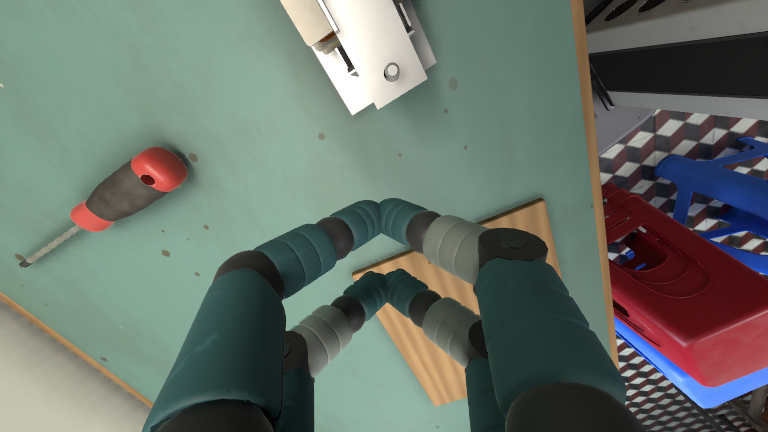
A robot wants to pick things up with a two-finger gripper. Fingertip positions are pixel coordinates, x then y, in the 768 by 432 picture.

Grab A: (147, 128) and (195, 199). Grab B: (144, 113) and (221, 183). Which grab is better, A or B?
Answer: A

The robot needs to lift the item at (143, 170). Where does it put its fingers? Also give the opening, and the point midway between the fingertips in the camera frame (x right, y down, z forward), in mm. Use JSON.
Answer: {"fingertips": [[108, 161], [163, 214]], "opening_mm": 53, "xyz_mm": [-201, -22, 228]}

